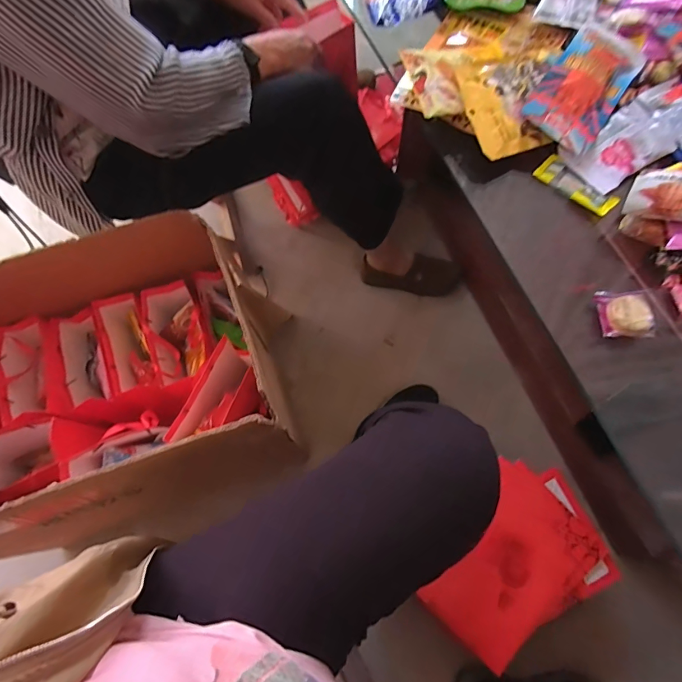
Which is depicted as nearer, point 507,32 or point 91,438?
point 507,32

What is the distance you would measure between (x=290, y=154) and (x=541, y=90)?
38.6 cm

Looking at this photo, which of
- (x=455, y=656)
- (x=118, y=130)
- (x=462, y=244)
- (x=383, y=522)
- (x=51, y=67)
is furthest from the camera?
(x=462, y=244)

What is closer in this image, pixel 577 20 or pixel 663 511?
pixel 577 20

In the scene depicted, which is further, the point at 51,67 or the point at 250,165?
the point at 250,165

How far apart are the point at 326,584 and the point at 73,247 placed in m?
0.595

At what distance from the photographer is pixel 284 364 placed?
97.2cm

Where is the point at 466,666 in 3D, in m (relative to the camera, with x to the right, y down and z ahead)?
(0.224, 0.583, 0.716)

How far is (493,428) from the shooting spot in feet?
2.847

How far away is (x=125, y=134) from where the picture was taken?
1.770 ft

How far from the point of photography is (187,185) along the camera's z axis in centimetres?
65.9

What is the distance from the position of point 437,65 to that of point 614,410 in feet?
3.882

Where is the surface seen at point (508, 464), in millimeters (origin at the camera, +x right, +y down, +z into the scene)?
(297, 219, 709)

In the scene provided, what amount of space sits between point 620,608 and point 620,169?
30.97 inches

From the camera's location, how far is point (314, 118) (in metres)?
0.660

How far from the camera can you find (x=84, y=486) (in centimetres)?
49.2

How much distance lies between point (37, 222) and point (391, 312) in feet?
3.415

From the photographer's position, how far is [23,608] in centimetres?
26.3

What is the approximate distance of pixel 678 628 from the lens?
2.158 feet

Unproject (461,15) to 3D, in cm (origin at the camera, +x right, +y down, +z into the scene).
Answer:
(18.0, -48.6, 59.9)

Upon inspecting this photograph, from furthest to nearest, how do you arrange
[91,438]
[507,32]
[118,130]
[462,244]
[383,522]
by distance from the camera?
1. [462,244]
2. [91,438]
3. [507,32]
4. [118,130]
5. [383,522]

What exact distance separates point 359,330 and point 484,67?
58.1 cm

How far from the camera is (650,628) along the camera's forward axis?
0.702 metres
